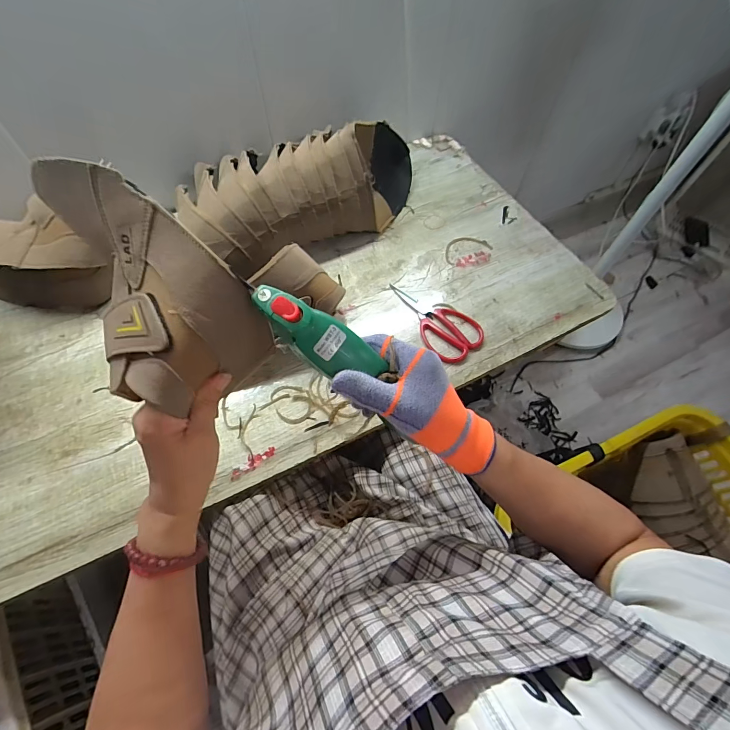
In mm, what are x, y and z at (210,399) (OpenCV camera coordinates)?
(-124, 28, 298)

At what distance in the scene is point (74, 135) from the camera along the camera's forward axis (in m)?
0.63

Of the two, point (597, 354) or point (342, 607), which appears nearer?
point (342, 607)

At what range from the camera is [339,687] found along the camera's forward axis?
0.727ft

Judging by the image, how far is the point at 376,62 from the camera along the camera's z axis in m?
0.74

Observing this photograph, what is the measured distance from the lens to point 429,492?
1.751 feet

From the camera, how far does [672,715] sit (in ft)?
0.56

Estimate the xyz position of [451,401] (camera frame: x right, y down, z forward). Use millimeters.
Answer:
(71, 30, 303)

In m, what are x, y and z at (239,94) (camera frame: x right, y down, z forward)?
(-0.241, -0.518, 0.709)

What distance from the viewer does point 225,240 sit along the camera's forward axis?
58.9cm

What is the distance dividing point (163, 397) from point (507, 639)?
10.74 inches

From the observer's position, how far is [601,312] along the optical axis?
26.35 inches

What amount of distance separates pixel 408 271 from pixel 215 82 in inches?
19.86

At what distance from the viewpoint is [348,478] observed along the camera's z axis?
57.1 cm

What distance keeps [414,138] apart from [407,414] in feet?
2.93

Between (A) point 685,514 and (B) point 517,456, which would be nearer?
(B) point 517,456

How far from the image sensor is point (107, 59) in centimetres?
61.9

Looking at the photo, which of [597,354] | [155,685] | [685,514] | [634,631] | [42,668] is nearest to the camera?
[634,631]

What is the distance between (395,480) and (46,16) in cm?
87.5

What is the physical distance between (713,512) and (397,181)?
895mm

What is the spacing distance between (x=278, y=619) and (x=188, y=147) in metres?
0.82

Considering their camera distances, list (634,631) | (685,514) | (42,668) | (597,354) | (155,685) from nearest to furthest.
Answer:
1. (634,631)
2. (155,685)
3. (42,668)
4. (685,514)
5. (597,354)

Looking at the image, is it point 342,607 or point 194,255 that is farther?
point 342,607
